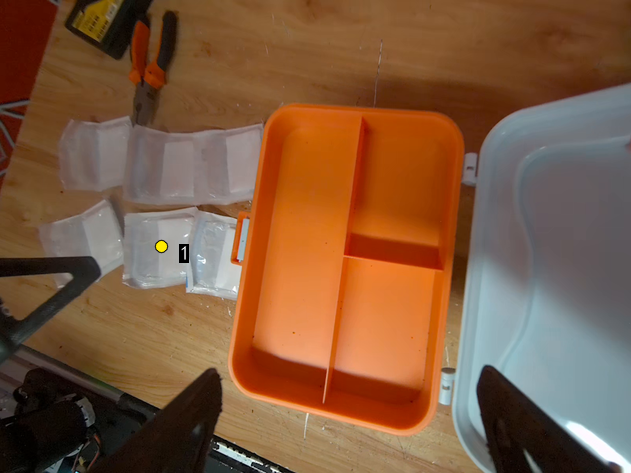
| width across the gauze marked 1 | 8.9 centimetres |
